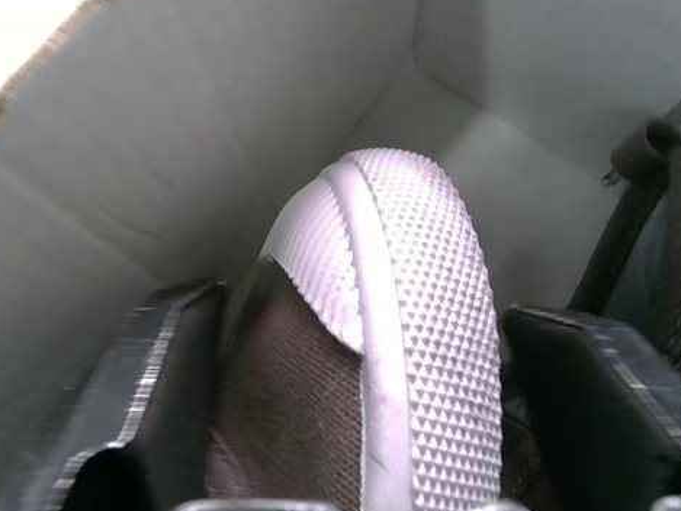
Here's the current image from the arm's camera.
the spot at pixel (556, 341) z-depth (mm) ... 84
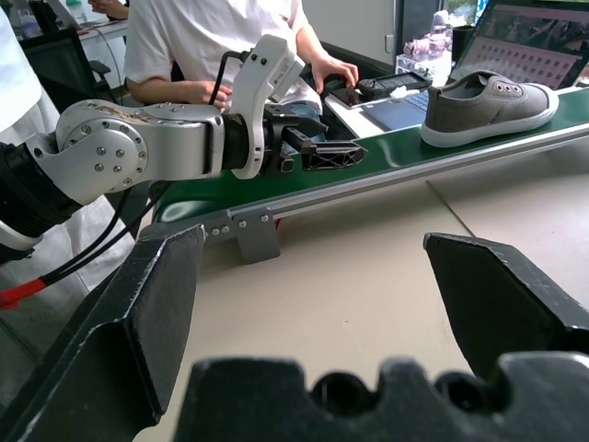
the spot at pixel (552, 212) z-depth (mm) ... 388
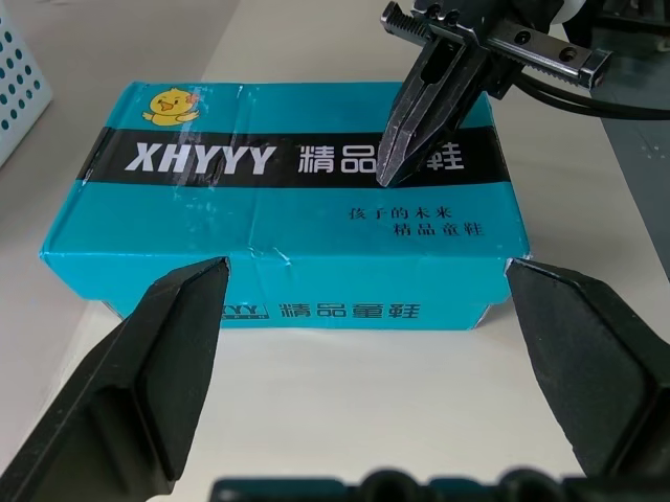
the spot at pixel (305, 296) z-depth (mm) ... 204
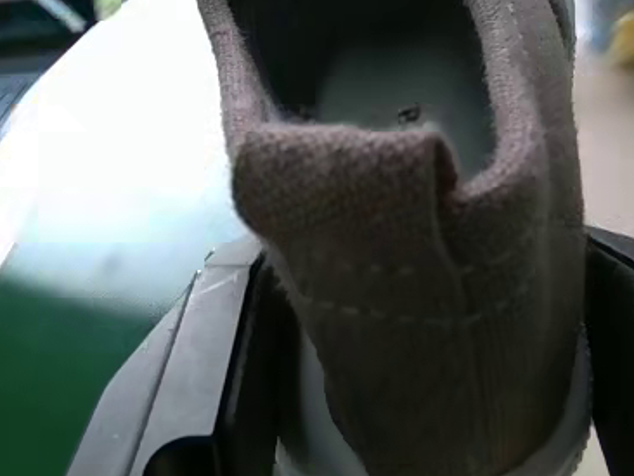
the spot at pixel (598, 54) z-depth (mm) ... 340
